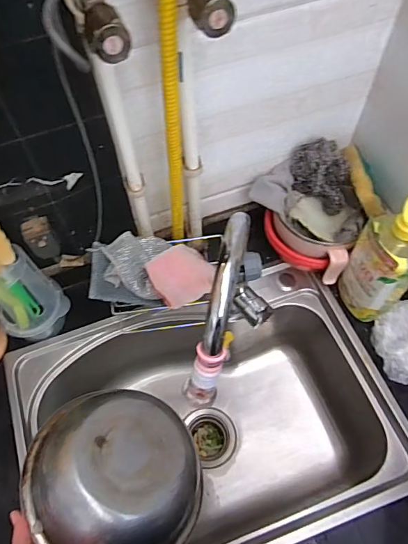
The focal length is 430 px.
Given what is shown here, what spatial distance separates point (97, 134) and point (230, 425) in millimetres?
591

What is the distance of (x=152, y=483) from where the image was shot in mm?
479

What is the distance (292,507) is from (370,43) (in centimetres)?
74.1

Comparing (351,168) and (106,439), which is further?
(351,168)

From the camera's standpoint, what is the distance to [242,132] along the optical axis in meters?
0.651

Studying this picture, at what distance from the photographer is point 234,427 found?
2.747 ft

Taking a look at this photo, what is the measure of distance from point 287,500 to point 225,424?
171 millimetres

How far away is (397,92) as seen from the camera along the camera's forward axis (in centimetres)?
62.4

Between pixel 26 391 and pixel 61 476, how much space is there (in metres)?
0.264

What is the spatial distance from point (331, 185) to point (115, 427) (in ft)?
1.661

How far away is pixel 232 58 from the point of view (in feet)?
1.813

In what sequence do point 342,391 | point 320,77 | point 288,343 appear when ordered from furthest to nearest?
point 288,343, point 342,391, point 320,77

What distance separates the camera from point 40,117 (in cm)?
50.7

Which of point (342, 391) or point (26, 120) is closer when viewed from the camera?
point (26, 120)

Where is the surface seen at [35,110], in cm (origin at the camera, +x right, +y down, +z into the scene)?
(-19.9, -19.0, 50.0)

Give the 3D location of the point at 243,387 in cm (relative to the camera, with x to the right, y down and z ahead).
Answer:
(7.9, 23.6, 86.8)

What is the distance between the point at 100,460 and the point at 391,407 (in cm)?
45.0

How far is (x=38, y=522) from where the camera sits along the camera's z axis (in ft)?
1.569

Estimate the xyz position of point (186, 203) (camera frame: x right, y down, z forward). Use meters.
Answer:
(-0.031, -0.115, 0.724)

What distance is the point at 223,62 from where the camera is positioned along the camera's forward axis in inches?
21.71

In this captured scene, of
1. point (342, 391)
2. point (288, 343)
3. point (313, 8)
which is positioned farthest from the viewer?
point (288, 343)

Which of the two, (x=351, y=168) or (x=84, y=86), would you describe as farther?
(x=351, y=168)

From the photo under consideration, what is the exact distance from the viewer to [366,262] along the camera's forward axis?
2.097 ft
